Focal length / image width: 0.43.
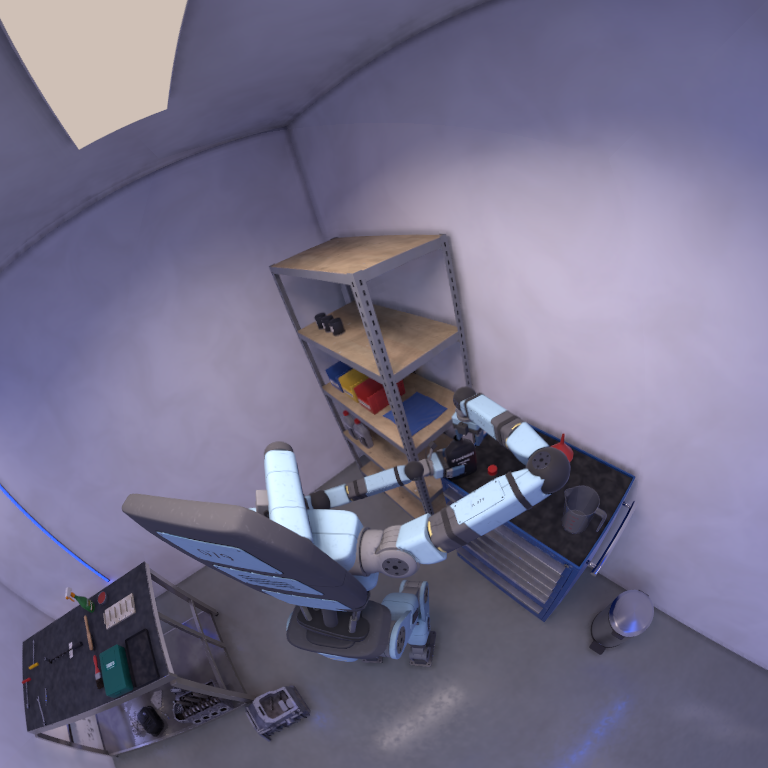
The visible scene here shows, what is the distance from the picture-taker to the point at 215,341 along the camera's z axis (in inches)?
71.57

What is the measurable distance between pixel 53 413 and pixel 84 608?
1198mm

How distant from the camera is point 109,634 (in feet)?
3.296

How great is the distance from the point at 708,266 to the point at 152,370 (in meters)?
2.446

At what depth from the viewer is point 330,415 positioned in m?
2.532

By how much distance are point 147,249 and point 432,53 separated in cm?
164.0

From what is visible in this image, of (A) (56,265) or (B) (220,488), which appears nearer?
(A) (56,265)

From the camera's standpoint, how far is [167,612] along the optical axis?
1.863 metres

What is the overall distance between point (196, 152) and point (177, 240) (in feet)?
1.705

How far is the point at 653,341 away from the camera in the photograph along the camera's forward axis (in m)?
0.756

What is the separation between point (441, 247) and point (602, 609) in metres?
2.116

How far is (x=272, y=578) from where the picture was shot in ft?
2.016

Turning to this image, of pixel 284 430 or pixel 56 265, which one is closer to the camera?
pixel 56 265

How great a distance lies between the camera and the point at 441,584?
178.2 cm

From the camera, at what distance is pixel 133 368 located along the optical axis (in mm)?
1542

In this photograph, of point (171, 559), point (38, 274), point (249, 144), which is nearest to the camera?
point (38, 274)

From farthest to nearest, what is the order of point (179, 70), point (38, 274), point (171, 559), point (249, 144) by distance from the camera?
point (171, 559), point (249, 144), point (38, 274), point (179, 70)

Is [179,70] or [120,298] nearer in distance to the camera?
[179,70]

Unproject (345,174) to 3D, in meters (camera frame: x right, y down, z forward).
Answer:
(-0.196, -1.069, 1.458)

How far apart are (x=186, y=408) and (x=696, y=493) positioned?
2610 mm

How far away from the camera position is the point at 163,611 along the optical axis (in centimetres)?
187.0

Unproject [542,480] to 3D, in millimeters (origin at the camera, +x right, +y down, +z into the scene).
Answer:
(327, 199, 614)

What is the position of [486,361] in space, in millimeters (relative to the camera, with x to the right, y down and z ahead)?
(465, -102, 1458)
